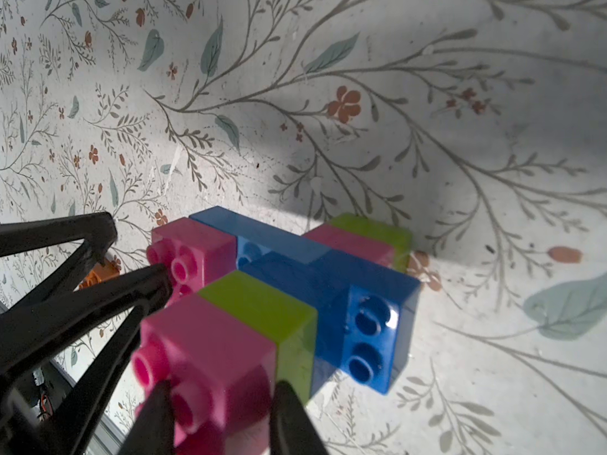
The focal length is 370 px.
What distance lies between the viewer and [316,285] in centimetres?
12.2

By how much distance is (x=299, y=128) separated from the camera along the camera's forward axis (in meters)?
0.19

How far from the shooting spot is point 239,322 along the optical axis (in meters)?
0.10

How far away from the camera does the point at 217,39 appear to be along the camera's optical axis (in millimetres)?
205

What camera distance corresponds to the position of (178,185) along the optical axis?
250 mm

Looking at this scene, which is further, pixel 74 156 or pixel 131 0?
pixel 74 156

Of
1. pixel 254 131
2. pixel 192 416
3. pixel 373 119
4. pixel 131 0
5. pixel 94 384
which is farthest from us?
pixel 131 0

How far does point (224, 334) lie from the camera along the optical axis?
0.10m

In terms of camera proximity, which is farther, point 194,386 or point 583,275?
point 583,275

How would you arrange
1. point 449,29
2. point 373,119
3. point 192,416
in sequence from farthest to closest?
point 373,119 > point 449,29 > point 192,416

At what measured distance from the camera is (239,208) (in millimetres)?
224

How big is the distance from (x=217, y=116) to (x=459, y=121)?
130mm

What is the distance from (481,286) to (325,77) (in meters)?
0.10

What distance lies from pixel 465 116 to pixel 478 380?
10.0 centimetres

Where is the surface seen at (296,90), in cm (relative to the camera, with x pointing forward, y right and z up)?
(18.7, -0.4, 6.5)

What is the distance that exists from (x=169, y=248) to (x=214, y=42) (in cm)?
12.6

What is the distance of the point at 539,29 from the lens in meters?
0.14

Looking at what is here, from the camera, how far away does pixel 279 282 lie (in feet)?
0.40

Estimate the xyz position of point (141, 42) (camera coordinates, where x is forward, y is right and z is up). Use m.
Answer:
(0.239, -0.116, 0.124)

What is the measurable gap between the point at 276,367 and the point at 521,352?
11.1 centimetres

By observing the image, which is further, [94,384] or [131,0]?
[131,0]

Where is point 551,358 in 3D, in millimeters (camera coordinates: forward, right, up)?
(161, 86, -43)

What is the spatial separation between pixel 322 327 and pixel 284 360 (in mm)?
19
